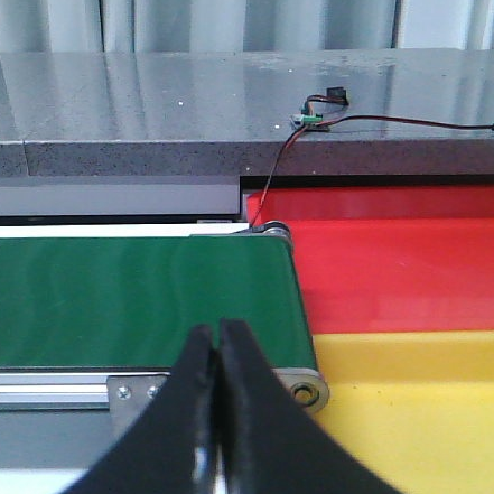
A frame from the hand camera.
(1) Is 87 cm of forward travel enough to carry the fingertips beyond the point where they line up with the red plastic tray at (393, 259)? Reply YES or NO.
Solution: YES
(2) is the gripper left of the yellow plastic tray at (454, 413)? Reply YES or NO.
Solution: YES
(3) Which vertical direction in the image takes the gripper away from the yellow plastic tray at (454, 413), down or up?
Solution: Up
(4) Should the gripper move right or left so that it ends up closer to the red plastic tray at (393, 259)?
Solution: Right
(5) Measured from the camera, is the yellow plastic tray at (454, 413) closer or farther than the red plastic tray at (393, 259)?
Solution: Closer
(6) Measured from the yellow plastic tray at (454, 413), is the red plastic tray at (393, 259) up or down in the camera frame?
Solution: Up
